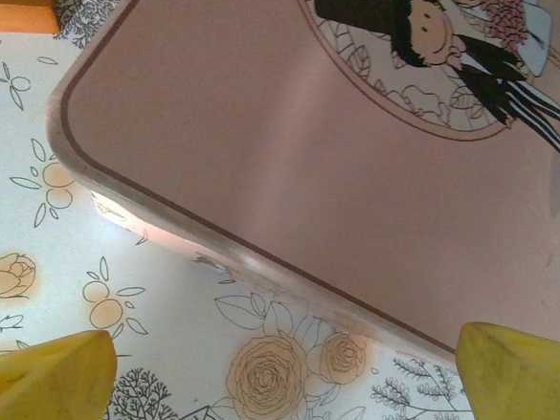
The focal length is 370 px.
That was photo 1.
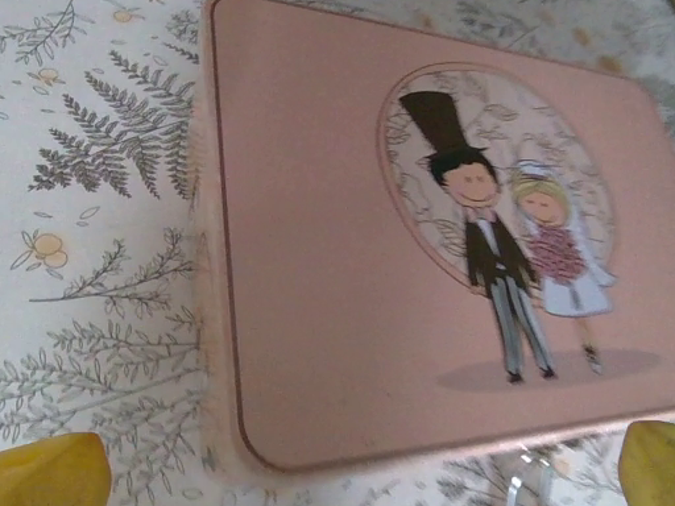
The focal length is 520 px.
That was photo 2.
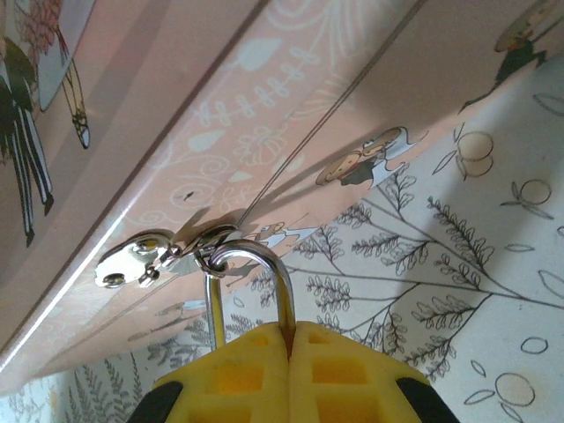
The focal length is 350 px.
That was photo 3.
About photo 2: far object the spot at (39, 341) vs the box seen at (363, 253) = the spot at (39, 341)
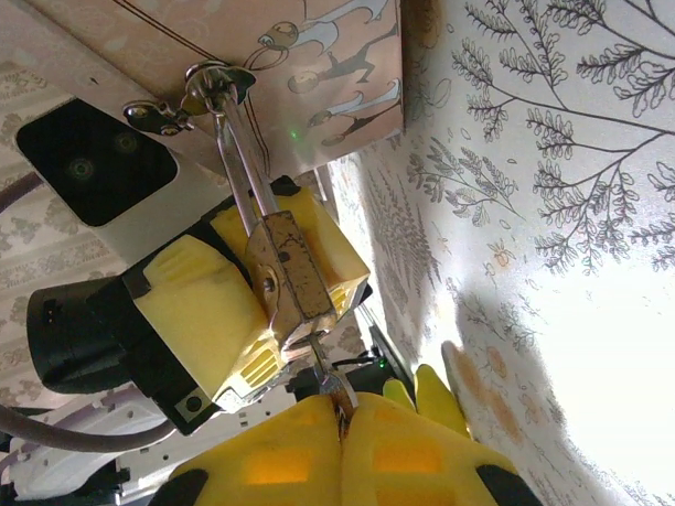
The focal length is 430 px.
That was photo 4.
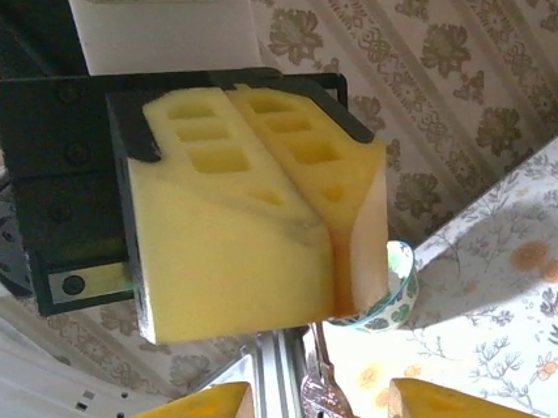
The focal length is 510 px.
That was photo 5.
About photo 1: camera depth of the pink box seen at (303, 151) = 4 inches
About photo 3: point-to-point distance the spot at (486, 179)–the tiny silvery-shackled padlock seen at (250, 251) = 3 inches
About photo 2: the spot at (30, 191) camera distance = 9 inches
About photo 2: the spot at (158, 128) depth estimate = 10 inches
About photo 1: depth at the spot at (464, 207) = 5 inches
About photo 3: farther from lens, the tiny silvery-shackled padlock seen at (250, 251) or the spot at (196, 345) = the spot at (196, 345)
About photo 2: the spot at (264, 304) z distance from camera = 6 inches
